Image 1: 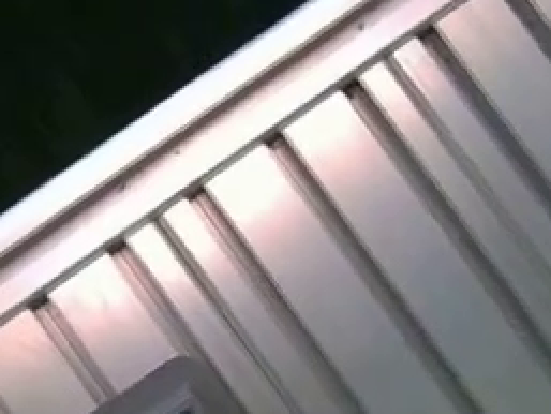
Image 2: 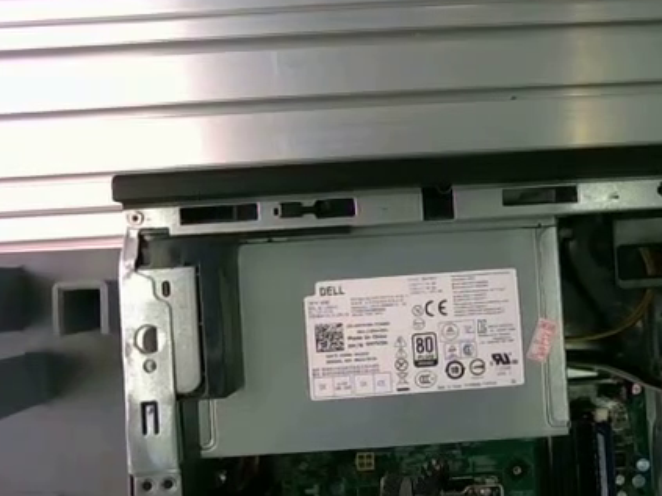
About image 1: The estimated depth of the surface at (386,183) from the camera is 0.37 m.
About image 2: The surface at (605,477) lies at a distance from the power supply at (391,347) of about 0.19 m.
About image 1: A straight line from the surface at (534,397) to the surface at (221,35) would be 0.93 m long.
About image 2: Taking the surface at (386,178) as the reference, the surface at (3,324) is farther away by 0.15 m.
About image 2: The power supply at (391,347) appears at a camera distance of 0.22 m.
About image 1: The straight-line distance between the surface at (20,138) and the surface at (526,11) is 0.88 m.
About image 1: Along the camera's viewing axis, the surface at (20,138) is 1.14 m out.
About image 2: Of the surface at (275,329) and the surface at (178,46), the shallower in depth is the surface at (275,329).
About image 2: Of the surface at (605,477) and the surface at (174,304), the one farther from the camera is the surface at (605,477).
